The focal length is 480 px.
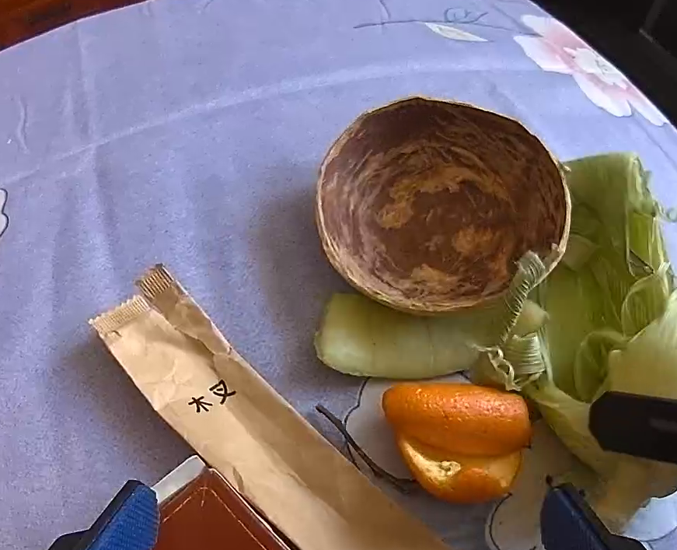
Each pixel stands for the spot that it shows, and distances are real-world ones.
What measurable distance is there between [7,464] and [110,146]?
0.16 meters

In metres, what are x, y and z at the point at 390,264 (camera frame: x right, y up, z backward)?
(0.021, 0.004, -0.194)

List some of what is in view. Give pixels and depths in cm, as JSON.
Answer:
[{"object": "purple flowered tablecloth", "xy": [112, 109], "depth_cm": 24.4}, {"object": "tan paper sleeve", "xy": [314, 482], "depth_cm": 14.2}, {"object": "pale green peel", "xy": [392, 342], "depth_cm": 16.6}]

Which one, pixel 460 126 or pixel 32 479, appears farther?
pixel 460 126

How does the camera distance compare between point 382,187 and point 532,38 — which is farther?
point 532,38

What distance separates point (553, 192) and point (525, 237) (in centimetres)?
2.3

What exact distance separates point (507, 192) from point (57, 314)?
0.652 feet

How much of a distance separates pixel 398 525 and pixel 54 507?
118 millimetres

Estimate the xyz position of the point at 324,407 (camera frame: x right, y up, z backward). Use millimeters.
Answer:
(-5, -46, -161)

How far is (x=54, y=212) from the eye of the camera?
0.653 feet

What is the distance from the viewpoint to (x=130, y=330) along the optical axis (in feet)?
0.51

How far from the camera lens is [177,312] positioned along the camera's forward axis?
0.527 feet

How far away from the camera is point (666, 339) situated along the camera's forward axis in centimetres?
13.0

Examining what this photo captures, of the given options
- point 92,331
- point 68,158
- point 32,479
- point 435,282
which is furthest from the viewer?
point 68,158

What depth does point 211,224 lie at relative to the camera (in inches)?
7.93

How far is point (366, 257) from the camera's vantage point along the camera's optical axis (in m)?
0.19

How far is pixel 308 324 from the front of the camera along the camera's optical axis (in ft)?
0.59

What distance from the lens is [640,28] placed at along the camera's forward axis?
0.68m
